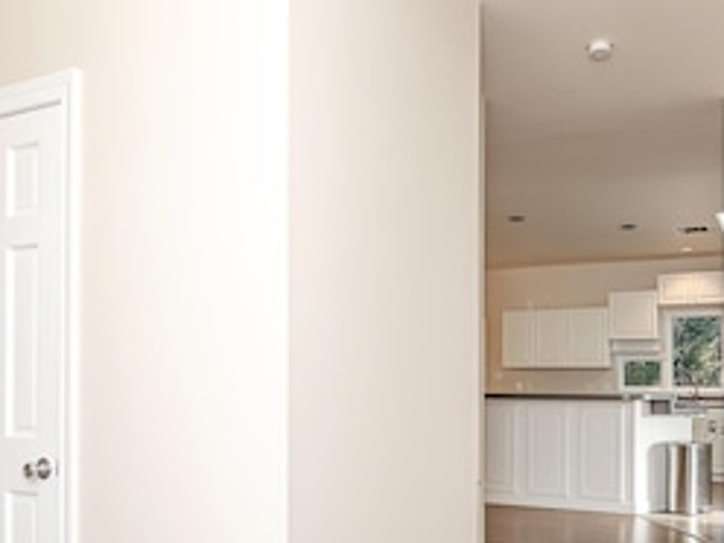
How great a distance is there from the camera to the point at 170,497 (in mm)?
2099

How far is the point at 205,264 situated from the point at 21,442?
907 millimetres

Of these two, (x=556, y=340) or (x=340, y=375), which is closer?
(x=340, y=375)

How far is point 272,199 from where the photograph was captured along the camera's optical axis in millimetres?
2041

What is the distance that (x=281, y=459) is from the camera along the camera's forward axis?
6.29 feet

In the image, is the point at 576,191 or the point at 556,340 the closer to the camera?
the point at 576,191

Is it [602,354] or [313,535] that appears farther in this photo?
[602,354]

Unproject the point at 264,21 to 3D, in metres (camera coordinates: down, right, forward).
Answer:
(-0.62, -0.23, 2.12)

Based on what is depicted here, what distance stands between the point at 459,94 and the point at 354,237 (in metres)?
0.96

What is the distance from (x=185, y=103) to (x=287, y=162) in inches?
15.8

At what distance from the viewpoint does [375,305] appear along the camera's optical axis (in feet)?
7.78

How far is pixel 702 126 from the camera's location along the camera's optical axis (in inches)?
174

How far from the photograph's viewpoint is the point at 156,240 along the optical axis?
7.38 ft

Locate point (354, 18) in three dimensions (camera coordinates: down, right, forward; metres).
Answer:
(-0.72, 0.00, 2.38)

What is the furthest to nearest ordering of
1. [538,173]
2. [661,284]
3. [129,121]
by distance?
[661,284] > [538,173] > [129,121]

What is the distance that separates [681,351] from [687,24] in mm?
6086

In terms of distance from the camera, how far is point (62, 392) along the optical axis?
7.71 feet

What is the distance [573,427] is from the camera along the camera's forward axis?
666 cm

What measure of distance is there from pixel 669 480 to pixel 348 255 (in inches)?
204

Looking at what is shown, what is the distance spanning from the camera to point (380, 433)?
2334 millimetres

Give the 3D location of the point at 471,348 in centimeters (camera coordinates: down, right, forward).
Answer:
(32, 46, 300)

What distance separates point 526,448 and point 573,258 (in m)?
2.87

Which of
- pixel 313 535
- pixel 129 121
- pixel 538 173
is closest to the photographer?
pixel 313 535
